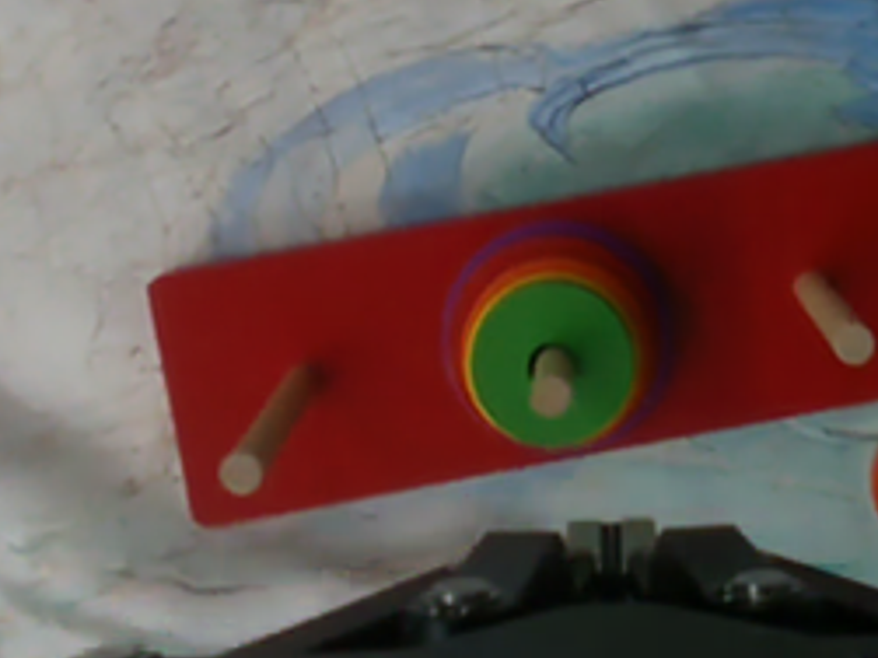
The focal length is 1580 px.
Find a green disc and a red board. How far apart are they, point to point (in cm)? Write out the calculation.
Green disc: at (554, 316), depth: about 32.6 cm
Red board: at (330, 306), depth: about 35.8 cm
Offset in the image plane: about 5.2 cm
Depth offset = 35.8 - 32.6 = 3.2 cm
Total distance = sqrt(offset in the image plane^2 + depth offset^2) = sqrt(5.2^2 + 3.2^2) = 6.1 cm
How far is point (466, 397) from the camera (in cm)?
34.2
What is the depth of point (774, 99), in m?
0.37
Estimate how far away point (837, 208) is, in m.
0.36
